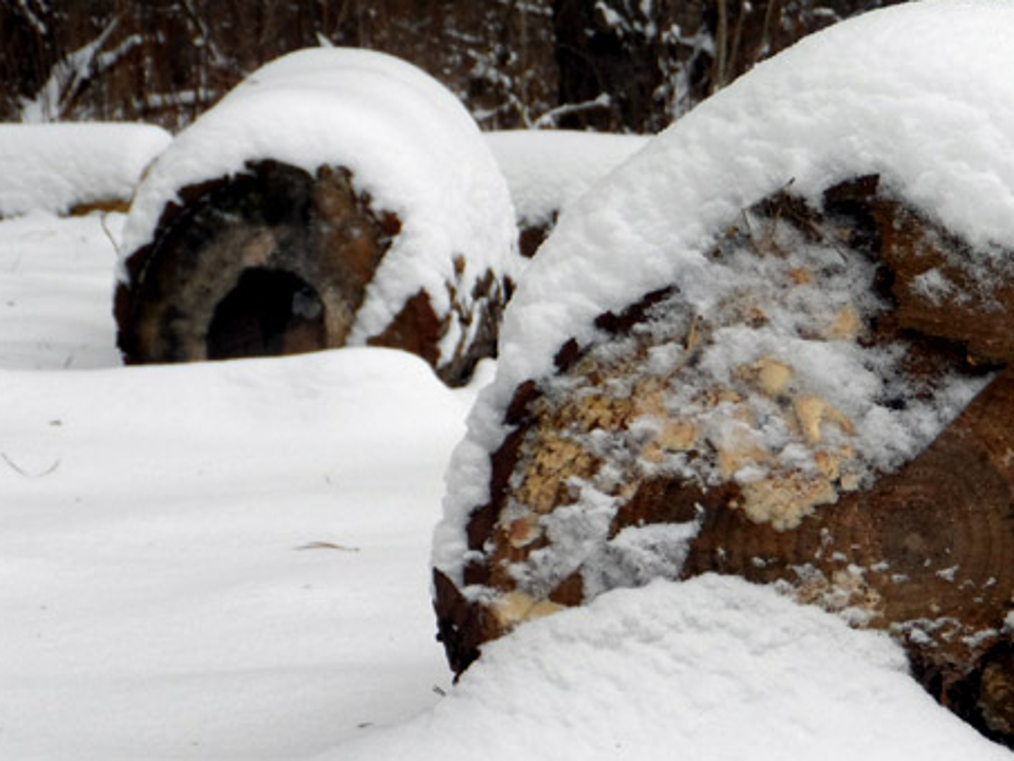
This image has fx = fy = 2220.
[INFO] sensor-to-point x=560, y=424 distance: 1.4 m.
[INFO] sensor-to-point x=717, y=486 distance: 1.4 m.
[INFO] sensor-to-snow-covered log near x=990, y=368 distance: 1.3 m.
[INFO] sensor-to-smaller cut log near x=321, y=224 distance: 2.7 m.
[INFO] sensor-to-point x=802, y=130 distance: 1.4 m.
[INFO] sensor-to-point x=1001, y=92 distance: 1.4 m.
